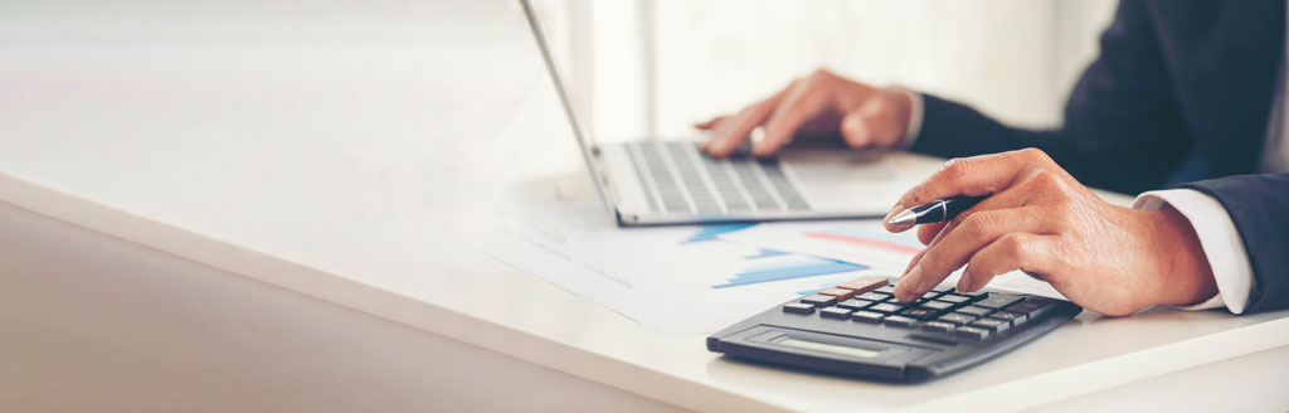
**Width of the black pen near x=935, y=210 please. I need it in metres. Answer in a sentence.**
I'd say 0.010 metres.

**closer one? the laptop keyboard / the black pen near x=935, y=210
Answer in a sentence.**
The closer one is the black pen.

**The calculator near x=891, y=330 length? I need it in metres. Tell me briefly.**
About 0.168 metres.

